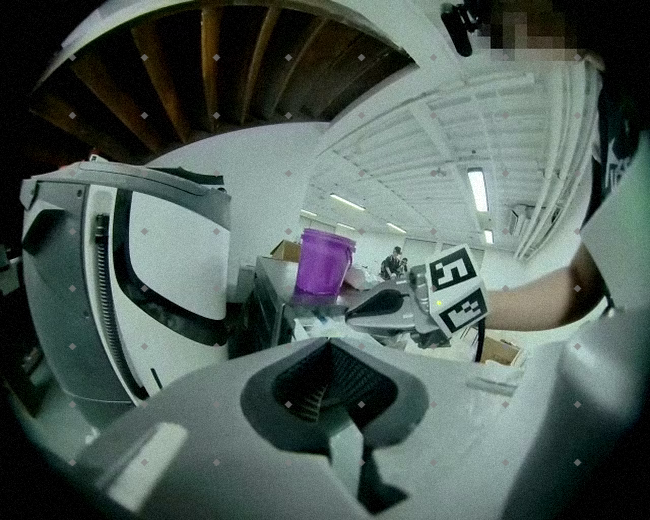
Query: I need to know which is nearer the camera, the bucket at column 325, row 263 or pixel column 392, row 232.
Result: The bucket at column 325, row 263.
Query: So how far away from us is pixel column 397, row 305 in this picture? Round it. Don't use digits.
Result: Twenty centimetres.
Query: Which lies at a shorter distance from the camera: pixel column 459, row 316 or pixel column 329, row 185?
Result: Pixel column 459, row 316.
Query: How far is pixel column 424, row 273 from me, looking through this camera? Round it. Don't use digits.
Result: Eighteen centimetres.
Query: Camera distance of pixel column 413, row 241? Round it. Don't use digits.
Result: Five hundred sixty-four centimetres.
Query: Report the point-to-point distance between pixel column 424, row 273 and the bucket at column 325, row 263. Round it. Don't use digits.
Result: Twenty-five centimetres.
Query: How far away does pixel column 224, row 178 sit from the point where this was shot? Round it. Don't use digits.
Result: One hundred nineteen centimetres.
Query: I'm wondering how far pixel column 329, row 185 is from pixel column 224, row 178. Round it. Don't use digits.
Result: Two hundred ninety-three centimetres.
